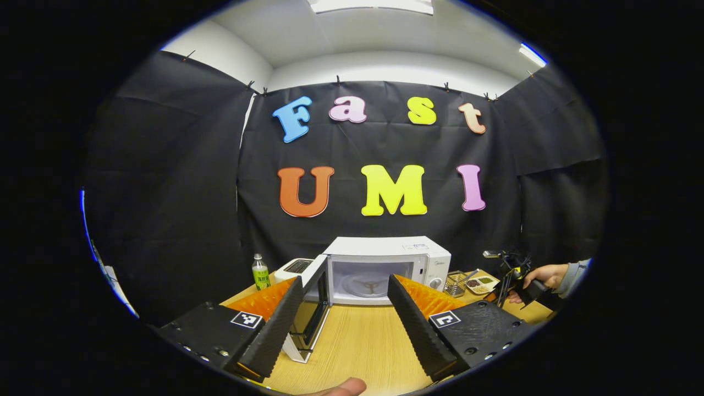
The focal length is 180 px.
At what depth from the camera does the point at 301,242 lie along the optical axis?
2.861 feet

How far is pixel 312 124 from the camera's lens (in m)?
0.92

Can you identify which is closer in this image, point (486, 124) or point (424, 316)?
point (424, 316)

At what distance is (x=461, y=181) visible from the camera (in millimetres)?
823

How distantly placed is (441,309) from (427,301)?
15 mm

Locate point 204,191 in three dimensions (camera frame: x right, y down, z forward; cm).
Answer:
(-74.4, -5.7, 67.1)

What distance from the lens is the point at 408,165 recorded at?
88.5 cm

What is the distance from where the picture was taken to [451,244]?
813 mm

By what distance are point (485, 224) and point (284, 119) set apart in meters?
1.41

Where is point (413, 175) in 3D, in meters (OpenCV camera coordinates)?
(0.334, -0.151, 0.876)

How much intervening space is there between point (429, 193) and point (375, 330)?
2.473 feet

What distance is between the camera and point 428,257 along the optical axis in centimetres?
45.9

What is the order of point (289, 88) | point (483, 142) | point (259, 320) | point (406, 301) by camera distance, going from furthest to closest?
1. point (289, 88)
2. point (483, 142)
3. point (406, 301)
4. point (259, 320)

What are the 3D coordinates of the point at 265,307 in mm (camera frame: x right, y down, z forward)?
(-54, 77, 82)

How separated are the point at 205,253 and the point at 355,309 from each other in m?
0.79

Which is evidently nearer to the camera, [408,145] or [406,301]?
[406,301]

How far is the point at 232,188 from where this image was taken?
0.84 m

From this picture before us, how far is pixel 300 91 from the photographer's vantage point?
93.0 centimetres

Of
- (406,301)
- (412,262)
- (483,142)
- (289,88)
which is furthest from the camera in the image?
(289,88)

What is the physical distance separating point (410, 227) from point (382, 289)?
0.39 meters

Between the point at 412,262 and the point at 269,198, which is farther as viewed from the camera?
the point at 269,198

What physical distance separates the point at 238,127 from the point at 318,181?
0.67 meters

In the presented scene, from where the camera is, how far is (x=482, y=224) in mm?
800
